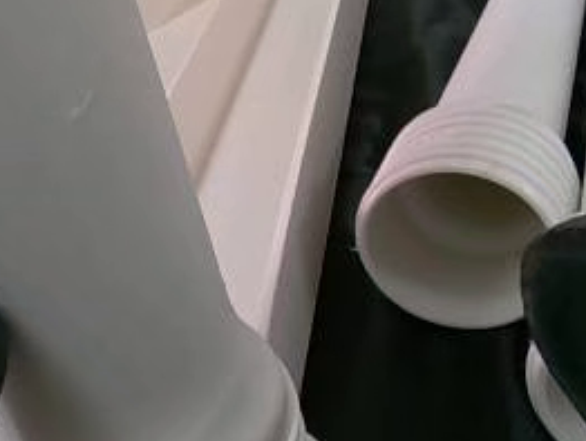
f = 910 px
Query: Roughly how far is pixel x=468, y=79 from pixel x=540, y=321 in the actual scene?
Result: 16.5 centimetres
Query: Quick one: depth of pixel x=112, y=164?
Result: 9.3 centimetres
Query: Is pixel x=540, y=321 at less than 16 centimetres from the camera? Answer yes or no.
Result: yes
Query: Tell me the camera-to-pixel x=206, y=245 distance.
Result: 10.9 centimetres
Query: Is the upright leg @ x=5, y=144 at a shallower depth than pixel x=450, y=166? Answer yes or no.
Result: yes
